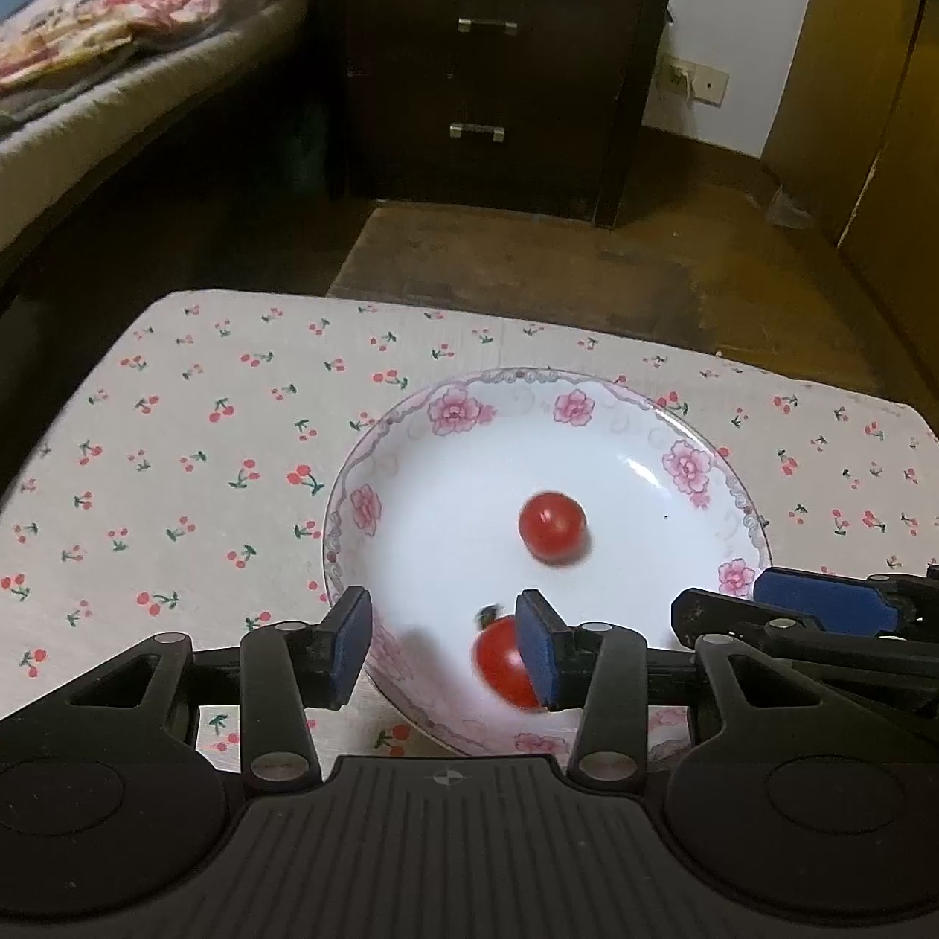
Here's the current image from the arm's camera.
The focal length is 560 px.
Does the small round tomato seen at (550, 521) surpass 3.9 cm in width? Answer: no
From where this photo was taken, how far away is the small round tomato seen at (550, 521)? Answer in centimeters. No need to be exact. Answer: 22 cm
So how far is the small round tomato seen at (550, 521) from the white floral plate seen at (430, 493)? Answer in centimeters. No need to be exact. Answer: 6 cm
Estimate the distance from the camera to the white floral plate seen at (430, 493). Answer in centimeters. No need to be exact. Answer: 25 cm
